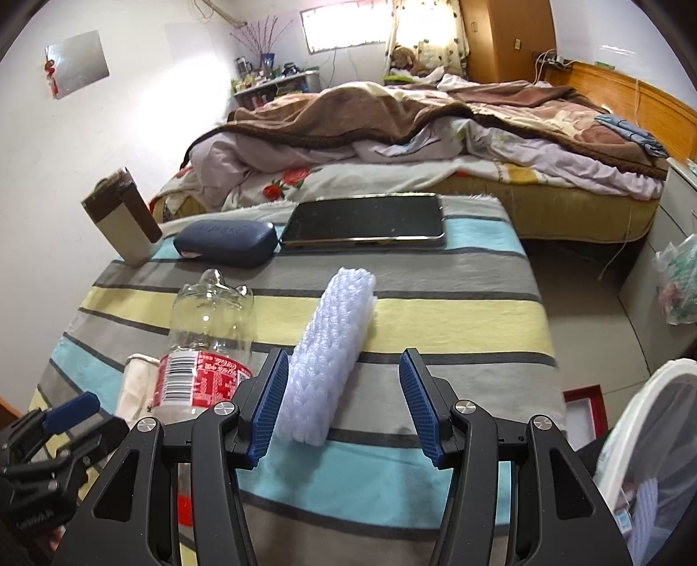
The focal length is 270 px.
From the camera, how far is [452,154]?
60.4 cm

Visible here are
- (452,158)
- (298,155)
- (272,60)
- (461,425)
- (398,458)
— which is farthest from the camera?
(272,60)

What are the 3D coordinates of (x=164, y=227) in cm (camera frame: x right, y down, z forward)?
(-28.7, -8.8, 35.2)

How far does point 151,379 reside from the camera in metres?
0.140

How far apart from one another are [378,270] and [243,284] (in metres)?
0.121

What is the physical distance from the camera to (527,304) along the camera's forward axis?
0.548ft

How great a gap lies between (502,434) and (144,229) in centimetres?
38.3

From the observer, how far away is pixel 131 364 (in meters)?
0.139

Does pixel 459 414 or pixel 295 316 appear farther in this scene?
pixel 295 316

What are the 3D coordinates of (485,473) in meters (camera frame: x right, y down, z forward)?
(0.034, 0.046, 0.049)

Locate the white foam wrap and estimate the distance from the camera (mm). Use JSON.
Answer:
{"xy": [330, 349], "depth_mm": 140}

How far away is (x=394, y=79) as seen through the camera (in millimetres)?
1840

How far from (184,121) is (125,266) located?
68.86 inches

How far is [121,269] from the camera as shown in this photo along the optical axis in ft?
1.031

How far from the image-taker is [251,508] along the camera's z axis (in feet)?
0.347

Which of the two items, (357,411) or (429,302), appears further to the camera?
(429,302)

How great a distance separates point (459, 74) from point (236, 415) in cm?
280.7

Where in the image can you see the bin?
[649, 437]

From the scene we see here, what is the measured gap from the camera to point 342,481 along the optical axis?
0.375 feet
